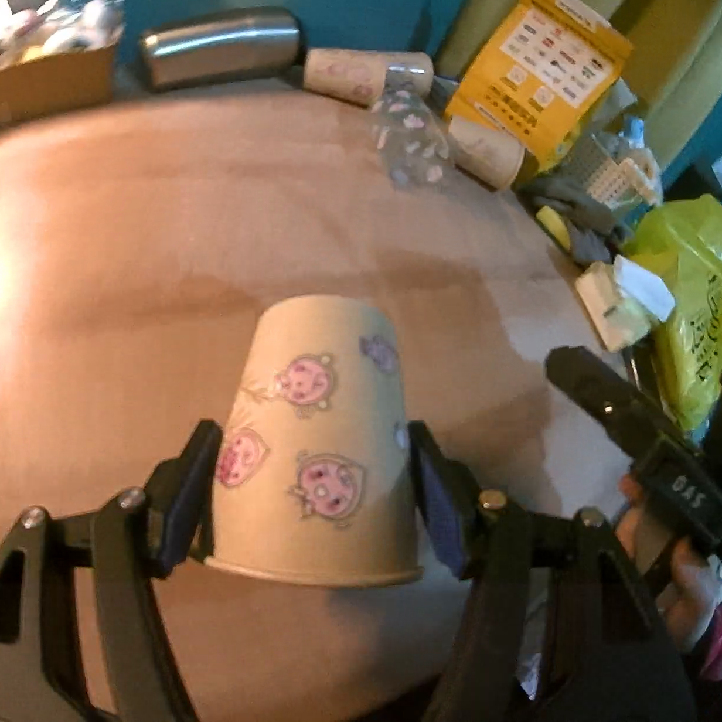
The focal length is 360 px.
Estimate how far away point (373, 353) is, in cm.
10.4
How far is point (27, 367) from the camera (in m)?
0.145
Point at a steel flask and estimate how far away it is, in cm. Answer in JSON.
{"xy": [218, 45], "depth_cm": 24.5}
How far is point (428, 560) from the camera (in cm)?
16.0
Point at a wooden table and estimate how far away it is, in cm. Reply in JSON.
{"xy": [77, 253], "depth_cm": 17.9}
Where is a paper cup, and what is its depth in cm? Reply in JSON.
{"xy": [317, 447], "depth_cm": 8.2}
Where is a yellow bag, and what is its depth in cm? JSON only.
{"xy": [539, 71], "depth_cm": 25.5}
